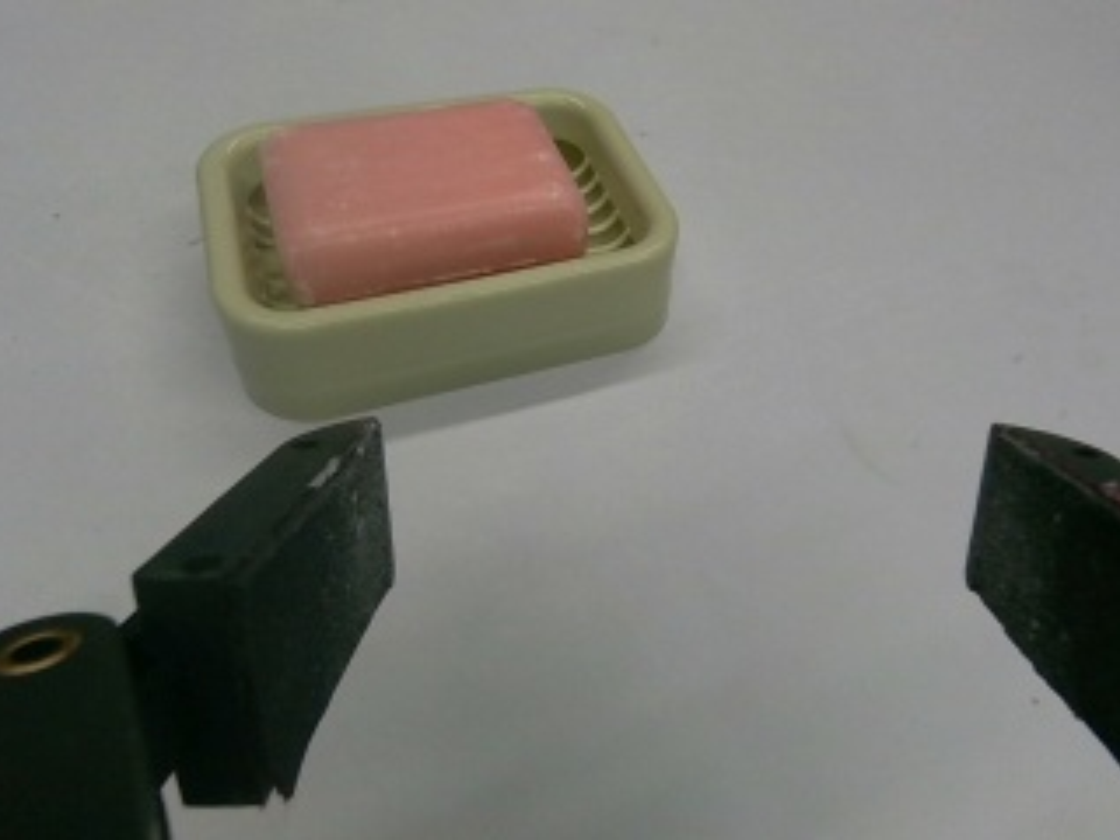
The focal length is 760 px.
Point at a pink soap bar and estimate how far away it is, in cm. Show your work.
Position in the image: (421, 197)
Edges: (274, 221), (567, 168)
Size in pixels = √((567 - 274)² + (221 - 168)²) = 298 px
Physical size ≈ 7.3 cm
Distance from the camera = focal length × physical size / size in pixels = 760 × 7.3 / 298 = 18.6 cm
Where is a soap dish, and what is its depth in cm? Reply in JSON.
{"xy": [334, 358], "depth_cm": 18.5}
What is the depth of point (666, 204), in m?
0.215
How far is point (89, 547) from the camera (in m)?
0.174
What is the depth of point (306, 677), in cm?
7.3
